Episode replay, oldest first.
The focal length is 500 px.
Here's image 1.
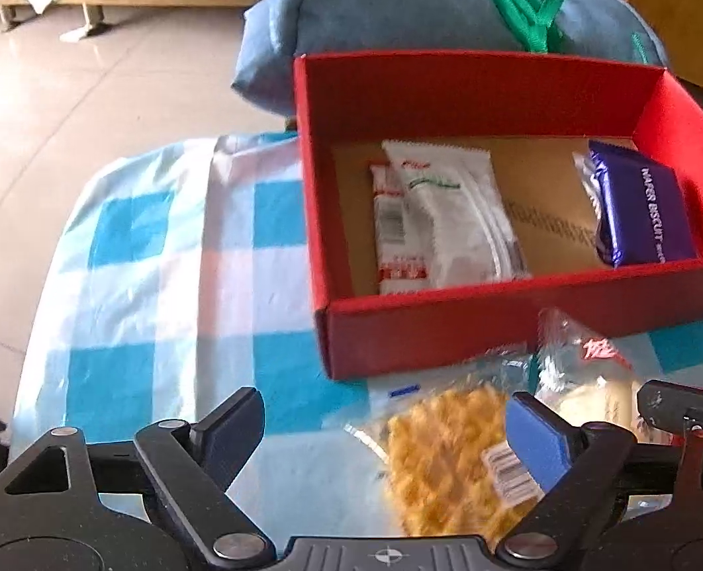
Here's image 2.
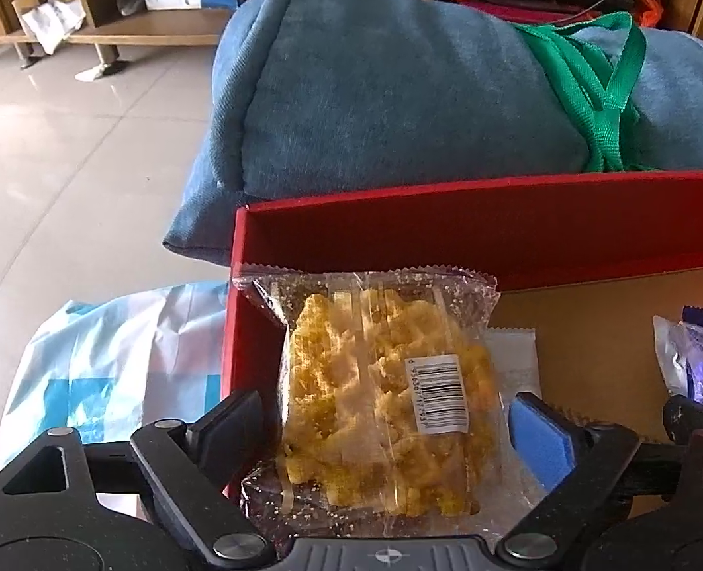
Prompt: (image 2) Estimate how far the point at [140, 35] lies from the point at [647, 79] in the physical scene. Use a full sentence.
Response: The distance of the point at [647, 79] from the point at [140, 35] is about 85.1 cm.

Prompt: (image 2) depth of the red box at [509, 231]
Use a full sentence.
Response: The z-distance from the camera to the red box at [509, 231] is 21.0 cm.

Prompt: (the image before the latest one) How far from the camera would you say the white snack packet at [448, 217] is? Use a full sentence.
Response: The white snack packet at [448, 217] is at a depth of 25.1 cm.

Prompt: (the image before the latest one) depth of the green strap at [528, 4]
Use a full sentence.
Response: The range from the camera to the green strap at [528, 4] is 34.8 cm.

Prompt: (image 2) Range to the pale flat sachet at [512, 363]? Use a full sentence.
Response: The distance from the camera to the pale flat sachet at [512, 363] is 20.2 cm.

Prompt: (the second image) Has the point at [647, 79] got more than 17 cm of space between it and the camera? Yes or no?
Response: Yes

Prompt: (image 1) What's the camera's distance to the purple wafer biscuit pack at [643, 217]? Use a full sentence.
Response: Seen from the camera, the purple wafer biscuit pack at [643, 217] lies at a depth of 26.5 cm.

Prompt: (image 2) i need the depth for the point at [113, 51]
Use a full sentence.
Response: The distance between the lens and the point at [113, 51] is 90.3 cm.

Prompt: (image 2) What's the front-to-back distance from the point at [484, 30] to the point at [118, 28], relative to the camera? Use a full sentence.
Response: The point at [118, 28] is farther from the camera than the point at [484, 30] by 54.6 cm.

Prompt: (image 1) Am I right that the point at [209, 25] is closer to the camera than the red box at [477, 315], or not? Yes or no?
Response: No

